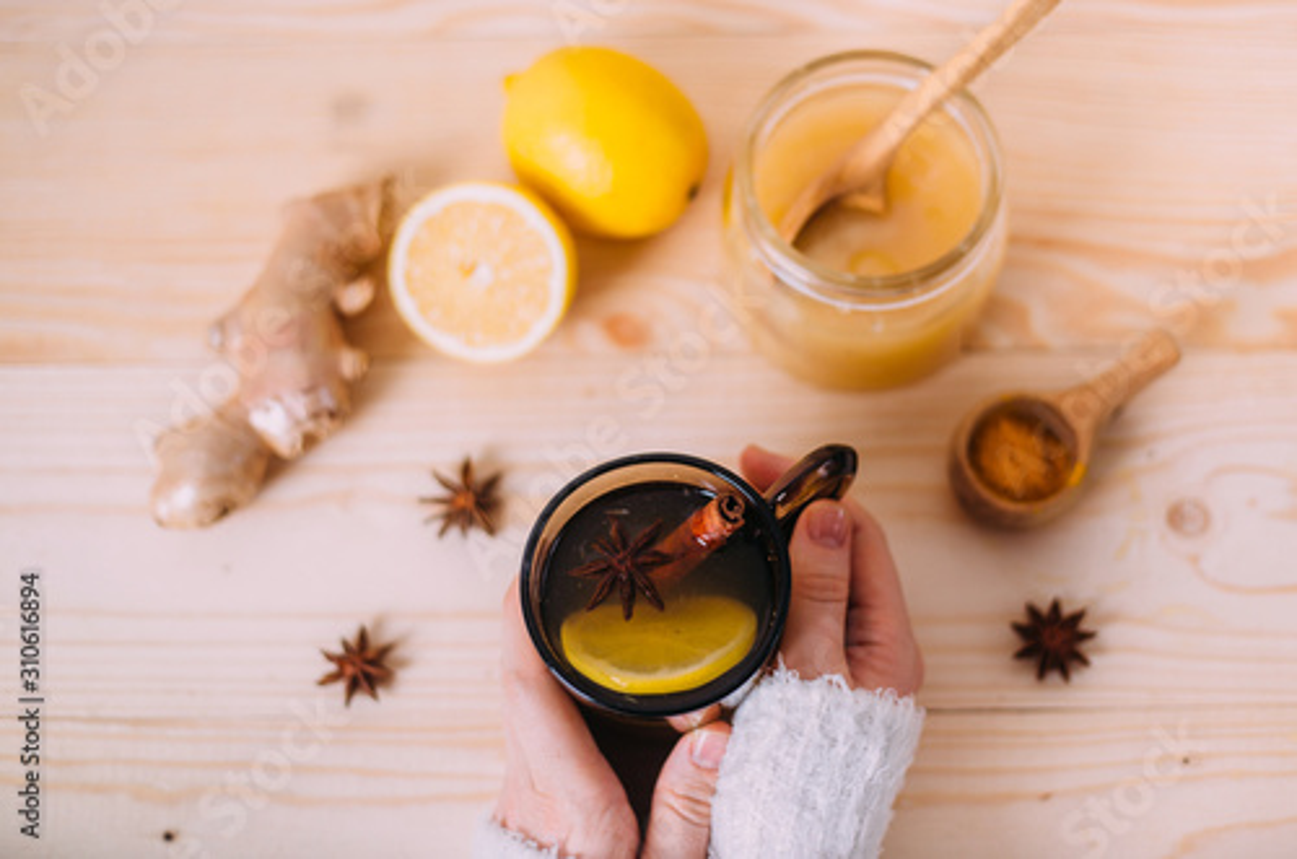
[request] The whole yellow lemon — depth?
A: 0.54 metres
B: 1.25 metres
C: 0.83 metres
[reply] A
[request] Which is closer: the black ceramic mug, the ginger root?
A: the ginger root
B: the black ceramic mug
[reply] B
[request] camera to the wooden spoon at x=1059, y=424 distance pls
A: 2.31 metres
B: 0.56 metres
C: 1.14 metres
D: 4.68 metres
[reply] B
